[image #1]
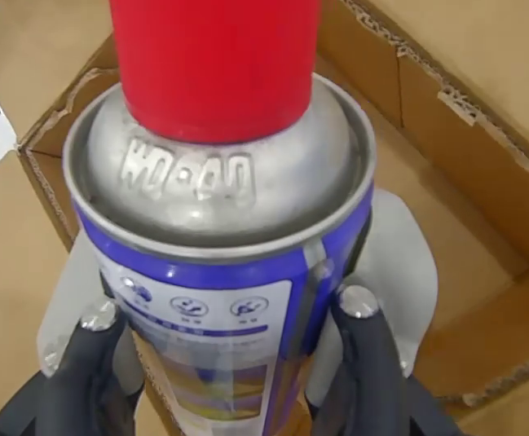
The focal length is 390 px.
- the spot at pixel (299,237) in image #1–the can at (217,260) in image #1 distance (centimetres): 1.4
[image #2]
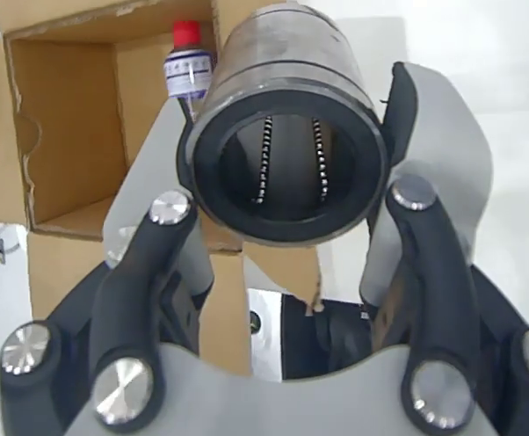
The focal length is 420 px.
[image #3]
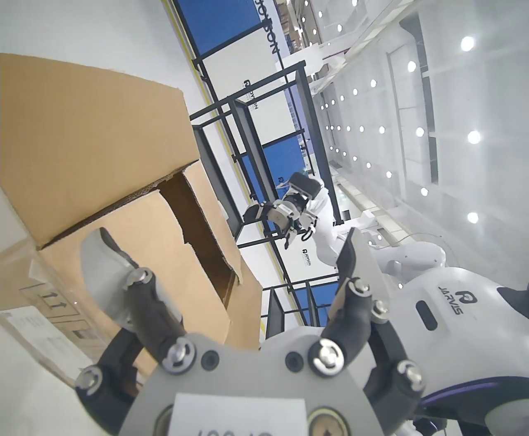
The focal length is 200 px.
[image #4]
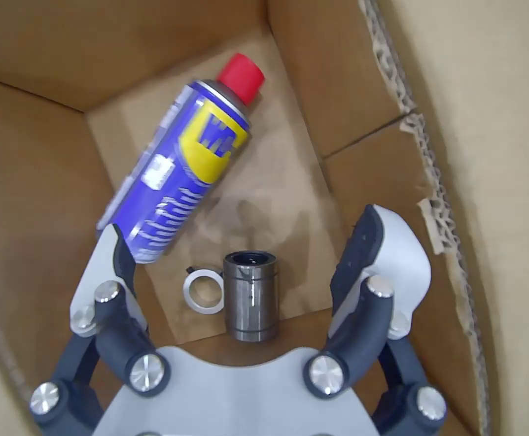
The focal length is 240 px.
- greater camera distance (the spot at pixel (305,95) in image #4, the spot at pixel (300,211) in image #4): spot at pixel (300,211) in image #4
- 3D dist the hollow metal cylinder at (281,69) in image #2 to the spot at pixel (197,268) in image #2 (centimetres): 4.8
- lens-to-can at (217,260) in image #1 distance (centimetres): 6.3
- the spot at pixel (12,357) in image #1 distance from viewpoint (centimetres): 25.8
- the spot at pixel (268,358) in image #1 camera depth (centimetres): 9.0
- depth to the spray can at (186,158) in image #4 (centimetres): 17.5
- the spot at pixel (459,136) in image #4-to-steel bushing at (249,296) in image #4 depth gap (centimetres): 12.5
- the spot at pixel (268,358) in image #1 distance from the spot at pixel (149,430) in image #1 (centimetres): 18.1
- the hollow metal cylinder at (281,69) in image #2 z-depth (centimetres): 9.1
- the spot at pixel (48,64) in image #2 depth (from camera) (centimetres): 50.4
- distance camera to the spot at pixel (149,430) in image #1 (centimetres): 22.6
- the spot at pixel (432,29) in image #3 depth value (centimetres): 286.7
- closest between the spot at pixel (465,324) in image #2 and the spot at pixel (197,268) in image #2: spot at pixel (465,324) in image #2
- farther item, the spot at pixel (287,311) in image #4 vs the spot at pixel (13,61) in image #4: spot at pixel (287,311) in image #4
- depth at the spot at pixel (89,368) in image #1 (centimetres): 7.1
